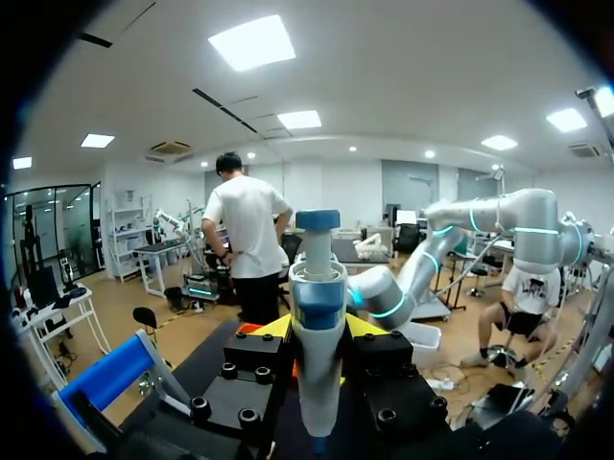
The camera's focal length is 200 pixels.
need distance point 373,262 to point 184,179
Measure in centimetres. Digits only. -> 570
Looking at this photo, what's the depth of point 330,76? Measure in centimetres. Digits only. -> 160
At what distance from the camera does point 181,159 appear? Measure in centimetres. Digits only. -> 363
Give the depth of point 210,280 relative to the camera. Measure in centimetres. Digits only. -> 244
